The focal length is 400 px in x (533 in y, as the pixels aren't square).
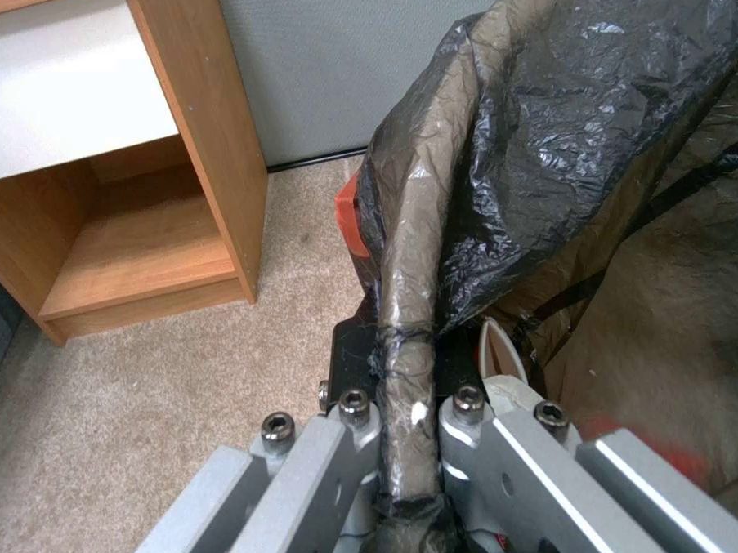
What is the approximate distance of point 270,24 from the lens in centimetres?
77.1

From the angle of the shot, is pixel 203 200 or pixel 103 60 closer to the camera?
pixel 103 60

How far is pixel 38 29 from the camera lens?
45.2cm

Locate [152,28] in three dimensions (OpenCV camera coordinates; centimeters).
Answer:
(-26.6, -22.9, 47.9)

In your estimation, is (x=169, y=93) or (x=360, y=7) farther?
(x=360, y=7)

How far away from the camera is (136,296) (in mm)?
708

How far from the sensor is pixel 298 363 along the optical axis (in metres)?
0.661

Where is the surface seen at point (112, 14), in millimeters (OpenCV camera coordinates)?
(-301, -231, 456)

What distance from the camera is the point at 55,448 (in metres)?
0.631

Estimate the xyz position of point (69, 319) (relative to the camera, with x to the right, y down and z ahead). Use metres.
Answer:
(-0.562, 0.061, 0.727)

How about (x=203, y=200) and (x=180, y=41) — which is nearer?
(x=180, y=41)

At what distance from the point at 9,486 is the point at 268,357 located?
0.425 meters

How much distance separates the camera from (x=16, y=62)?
1.536 feet

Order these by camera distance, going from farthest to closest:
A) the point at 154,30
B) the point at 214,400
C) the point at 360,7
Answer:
the point at 360,7 → the point at 214,400 → the point at 154,30

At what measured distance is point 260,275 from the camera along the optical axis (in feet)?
2.571

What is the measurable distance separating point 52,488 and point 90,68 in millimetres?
475

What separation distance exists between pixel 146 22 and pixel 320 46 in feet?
1.282

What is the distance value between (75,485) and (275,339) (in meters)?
0.341

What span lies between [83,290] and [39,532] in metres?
0.312

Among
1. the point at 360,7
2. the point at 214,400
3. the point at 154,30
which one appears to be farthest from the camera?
the point at 360,7

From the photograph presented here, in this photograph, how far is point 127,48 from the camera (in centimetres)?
48.0

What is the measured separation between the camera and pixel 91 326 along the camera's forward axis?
0.745 metres

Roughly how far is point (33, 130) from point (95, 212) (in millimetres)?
352
